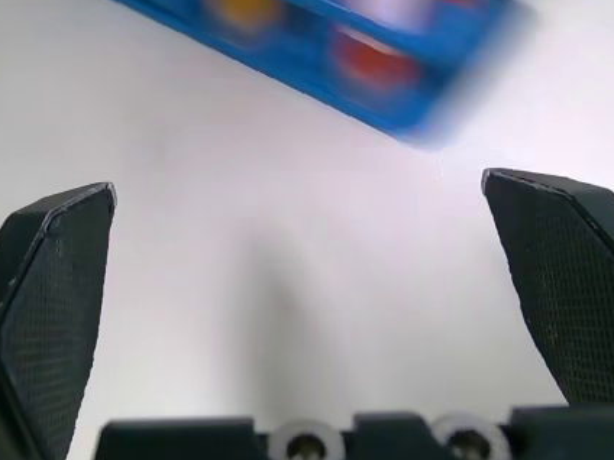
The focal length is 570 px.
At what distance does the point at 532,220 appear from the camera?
3.64 inches

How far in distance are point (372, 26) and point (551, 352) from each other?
0.15 metres

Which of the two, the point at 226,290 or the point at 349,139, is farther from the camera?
the point at 349,139

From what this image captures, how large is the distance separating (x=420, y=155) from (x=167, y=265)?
0.365ft

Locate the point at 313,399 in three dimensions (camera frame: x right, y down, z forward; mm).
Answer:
(2, 49, 170)

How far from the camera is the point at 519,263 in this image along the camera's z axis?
98 millimetres

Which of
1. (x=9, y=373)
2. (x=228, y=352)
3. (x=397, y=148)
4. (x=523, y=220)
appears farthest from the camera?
(x=397, y=148)

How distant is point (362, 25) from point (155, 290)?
12.1 centimetres

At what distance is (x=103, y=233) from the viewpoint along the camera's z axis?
0.319 ft

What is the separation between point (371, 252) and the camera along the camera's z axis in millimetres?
203

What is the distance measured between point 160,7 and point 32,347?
0.761 feet

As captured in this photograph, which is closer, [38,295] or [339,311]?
[38,295]

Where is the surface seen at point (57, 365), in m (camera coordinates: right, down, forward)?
(-0.033, 0.018, 0.073)

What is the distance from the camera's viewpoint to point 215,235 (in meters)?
0.20

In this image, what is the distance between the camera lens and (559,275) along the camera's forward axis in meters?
0.09

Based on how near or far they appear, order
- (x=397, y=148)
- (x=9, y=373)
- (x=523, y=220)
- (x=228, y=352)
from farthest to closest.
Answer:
(x=397, y=148), (x=228, y=352), (x=523, y=220), (x=9, y=373)

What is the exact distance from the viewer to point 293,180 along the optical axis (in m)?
0.22

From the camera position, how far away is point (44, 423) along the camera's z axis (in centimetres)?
6.8

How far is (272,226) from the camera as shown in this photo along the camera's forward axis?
206 millimetres

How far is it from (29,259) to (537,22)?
0.960 ft

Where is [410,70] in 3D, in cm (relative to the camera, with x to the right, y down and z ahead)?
(4.1, -6.4, 22.9)

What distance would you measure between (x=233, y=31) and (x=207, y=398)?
0.524 ft
